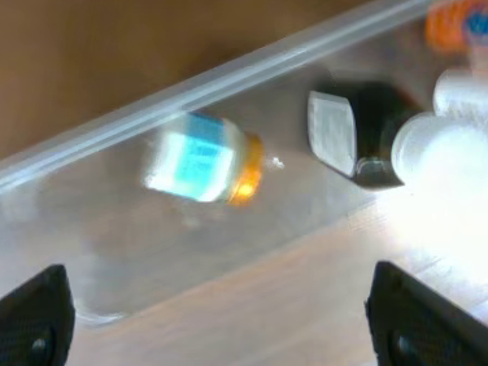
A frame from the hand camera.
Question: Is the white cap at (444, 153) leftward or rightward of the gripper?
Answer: Should be right.

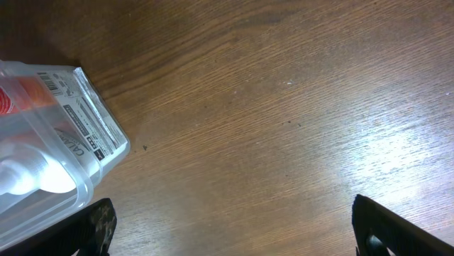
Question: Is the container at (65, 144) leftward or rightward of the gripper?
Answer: Should be left.

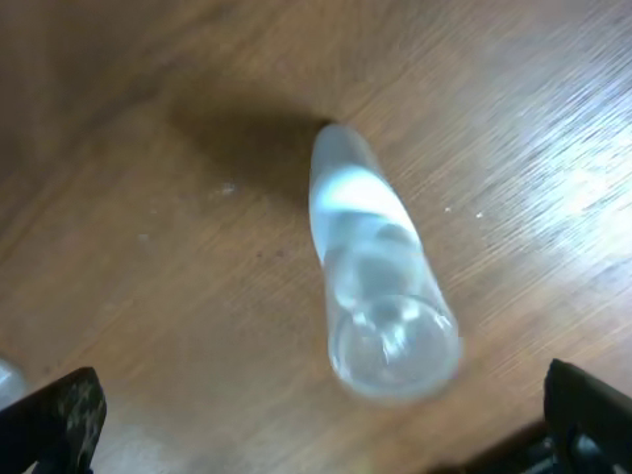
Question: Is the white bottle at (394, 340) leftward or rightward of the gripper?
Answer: Should be right.

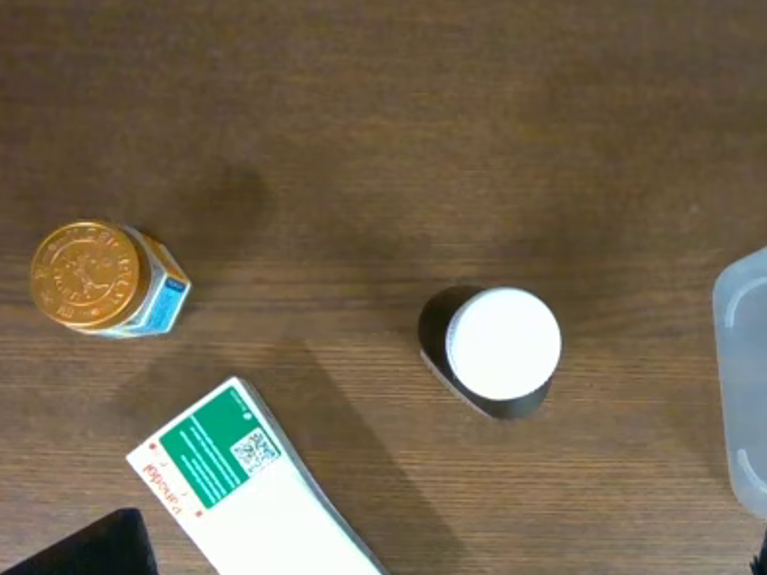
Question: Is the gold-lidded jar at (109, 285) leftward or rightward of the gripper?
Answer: Should be left.

